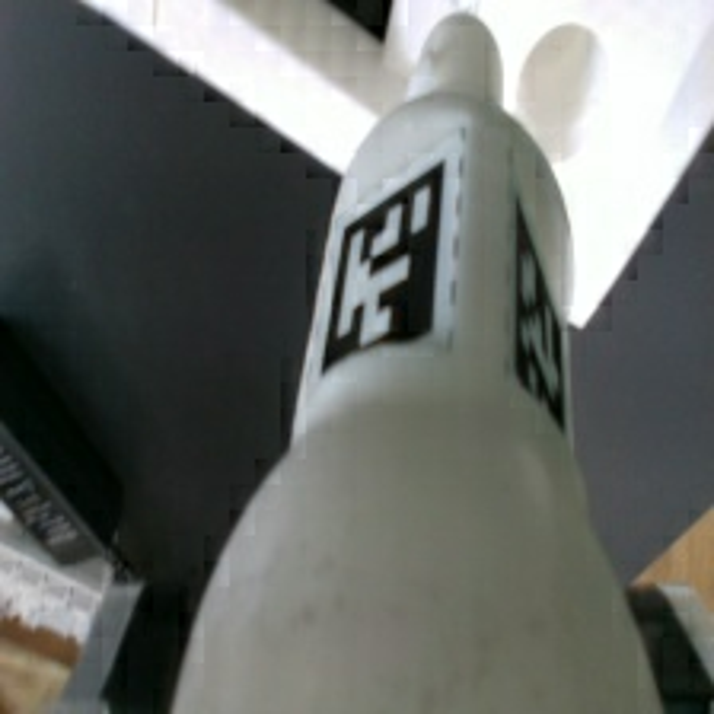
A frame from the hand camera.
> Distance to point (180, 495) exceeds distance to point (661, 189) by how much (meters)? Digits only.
0.184
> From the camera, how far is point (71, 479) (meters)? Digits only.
0.333
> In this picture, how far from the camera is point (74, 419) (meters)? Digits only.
0.341
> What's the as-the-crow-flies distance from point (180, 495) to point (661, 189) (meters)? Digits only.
0.318
